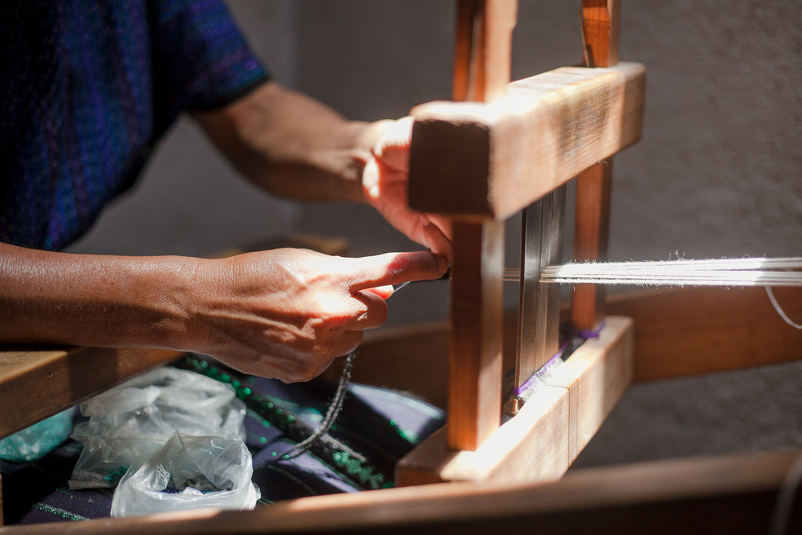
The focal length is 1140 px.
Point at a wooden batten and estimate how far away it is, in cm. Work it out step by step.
Pixel: (522, 139)
Edges: (410, 182), (643, 92)
Size in the image = √((643 - 410)² + (182 - 92)²) = 250 px
Physical size ≈ 14.6 cm
Distance = focal length × physical size / size in the image = 1140 × 14.6 / 250 = 66.6 cm
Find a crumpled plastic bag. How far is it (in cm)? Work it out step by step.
Pixel: (150, 422)
Edges: (73, 470), (232, 388)
Size in the image = √((232 - 73)² + (470 - 388)²) = 179 px
Physical size ≈ 13.8 cm
Distance = focal length × physical size / size in the image = 1140 × 13.8 / 179 = 87.9 cm
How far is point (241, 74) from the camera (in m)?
1.211
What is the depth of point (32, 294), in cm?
78.0
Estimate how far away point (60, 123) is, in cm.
107.0
